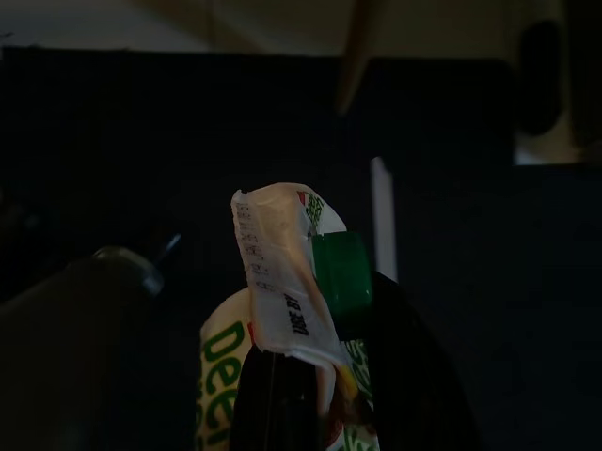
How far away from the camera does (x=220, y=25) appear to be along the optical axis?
66.6cm

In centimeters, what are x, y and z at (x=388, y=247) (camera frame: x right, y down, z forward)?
(15.3, 5.4, 70.4)

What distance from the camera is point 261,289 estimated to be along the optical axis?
7.5 centimetres

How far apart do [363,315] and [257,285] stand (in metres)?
0.024

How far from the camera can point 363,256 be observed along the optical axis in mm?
91

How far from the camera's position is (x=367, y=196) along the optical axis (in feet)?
2.289

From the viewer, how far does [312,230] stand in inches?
4.02

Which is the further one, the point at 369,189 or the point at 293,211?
the point at 369,189

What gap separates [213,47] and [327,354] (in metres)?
0.704

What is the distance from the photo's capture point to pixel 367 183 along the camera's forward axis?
69.7 cm

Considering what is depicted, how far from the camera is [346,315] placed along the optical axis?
8.2 centimetres

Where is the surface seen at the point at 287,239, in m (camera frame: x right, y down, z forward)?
(-0.005, 0.005, 0.088)

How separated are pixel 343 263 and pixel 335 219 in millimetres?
41

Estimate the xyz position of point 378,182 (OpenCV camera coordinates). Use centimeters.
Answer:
(13.3, -6.7, 70.0)

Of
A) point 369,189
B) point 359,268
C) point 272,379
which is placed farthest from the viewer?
point 369,189

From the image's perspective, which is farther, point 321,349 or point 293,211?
point 293,211

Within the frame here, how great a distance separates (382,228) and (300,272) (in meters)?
0.636

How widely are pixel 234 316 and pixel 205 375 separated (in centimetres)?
2.0

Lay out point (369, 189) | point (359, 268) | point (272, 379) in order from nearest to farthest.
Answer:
point (272, 379)
point (359, 268)
point (369, 189)

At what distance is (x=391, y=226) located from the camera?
0.705 metres

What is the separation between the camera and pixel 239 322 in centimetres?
11.3

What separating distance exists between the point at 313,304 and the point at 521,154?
808 mm

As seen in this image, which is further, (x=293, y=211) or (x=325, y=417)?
(x=293, y=211)
